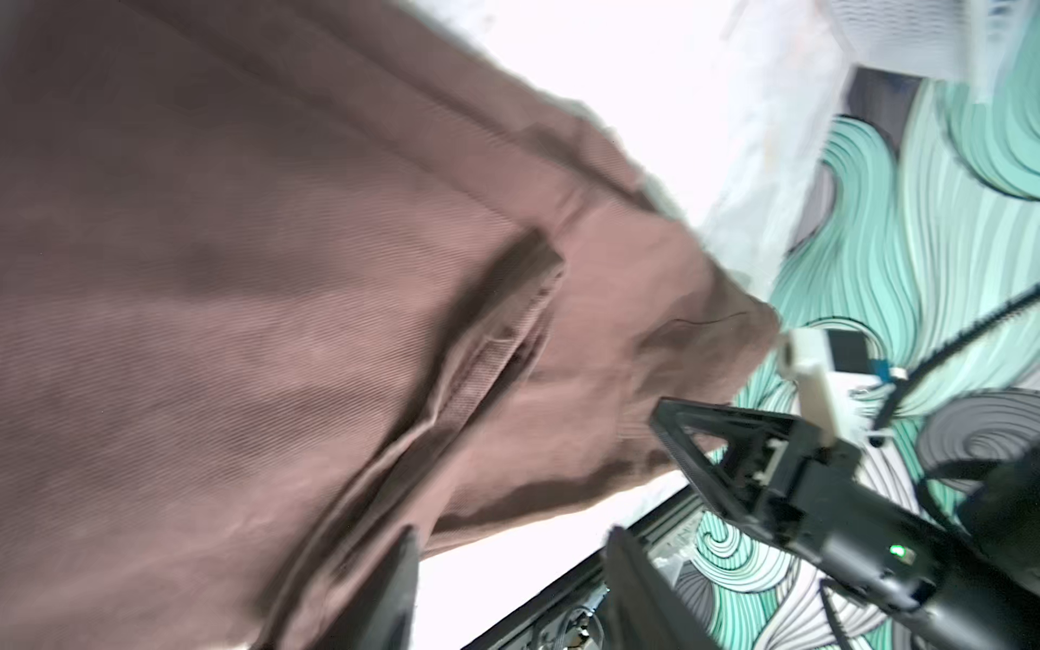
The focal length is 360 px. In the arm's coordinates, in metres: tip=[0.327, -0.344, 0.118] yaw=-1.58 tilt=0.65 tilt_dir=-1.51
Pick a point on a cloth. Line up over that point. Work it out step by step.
Cloth: at (298, 206)
Spot straight below the gripper: (382, 386)
Offset right in the image: about -0.018 m
Offset up in the image: about 0.071 m
Image right, in the arm's axes = (cos(yaw), sin(yaw)) = (cos(-1.58), sin(-1.58)) = (-0.009, -1.000)
Image up, in the arm's axes = (-sin(yaw), cos(yaw)) = (1.000, -0.009)
Move = offset right * image right + offset up * image up = -0.018 * (-0.009, -1.000) + 0.071 * (1.000, -0.009) = (0.071, 0.017) m
Target = tip + move = (0.327, -0.344) + (0.071, 0.017) = (0.398, -0.327) m
Length of the move = sqrt(0.071^2 + 0.017^2) = 0.073 m
Lined up already (within 0.02 m)? 0.073 >= 0.02, so no
